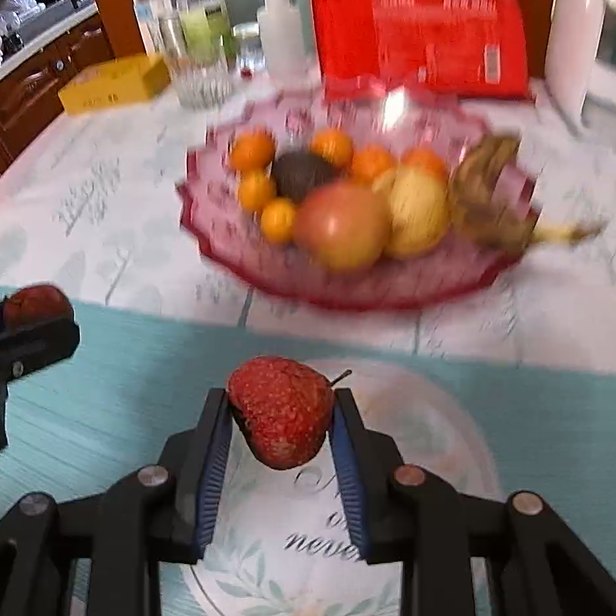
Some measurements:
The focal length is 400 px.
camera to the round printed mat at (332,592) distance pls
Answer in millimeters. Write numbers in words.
One hundred eighty-three millimetres
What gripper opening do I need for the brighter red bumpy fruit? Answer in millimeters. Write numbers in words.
Thirty millimetres
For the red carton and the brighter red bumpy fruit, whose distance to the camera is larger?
The red carton
